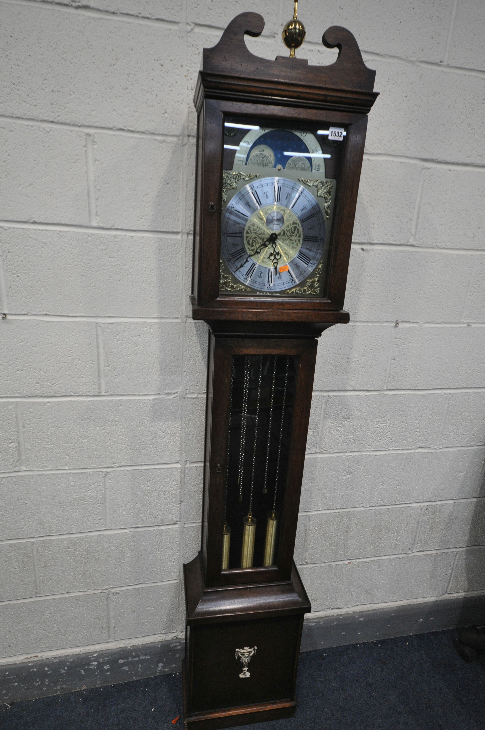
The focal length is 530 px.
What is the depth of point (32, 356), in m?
1.452
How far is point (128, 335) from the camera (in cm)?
148.7
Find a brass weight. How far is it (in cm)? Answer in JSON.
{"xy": [248, 541], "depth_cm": 154.3}
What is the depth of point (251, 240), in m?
1.227
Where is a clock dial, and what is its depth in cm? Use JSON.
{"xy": [272, 233], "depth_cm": 123.2}
